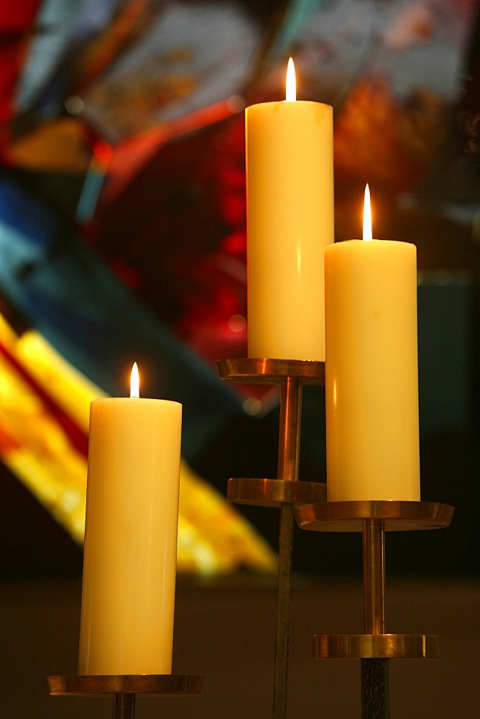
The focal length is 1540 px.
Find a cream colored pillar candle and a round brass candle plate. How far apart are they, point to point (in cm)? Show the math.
Cream colored pillar candle: at (130, 537), depth ≈ 125.3 cm
Round brass candle plate: at (373, 510), depth ≈ 117.7 cm
Offset across the image ≈ 19.3 cm
Depth offset = 125.3 - 117.7 = 7.6 cm
Total distance = √(offset across the image² + depth offset²) = √(19.3² + 7.6²) = 20.7 cm
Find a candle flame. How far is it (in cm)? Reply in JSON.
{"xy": [367, 215], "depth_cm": 132.1}
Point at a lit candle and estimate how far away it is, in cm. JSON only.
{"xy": [372, 369], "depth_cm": 121.8}
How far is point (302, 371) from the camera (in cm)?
136.4
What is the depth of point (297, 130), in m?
1.386
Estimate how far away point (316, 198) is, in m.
1.397
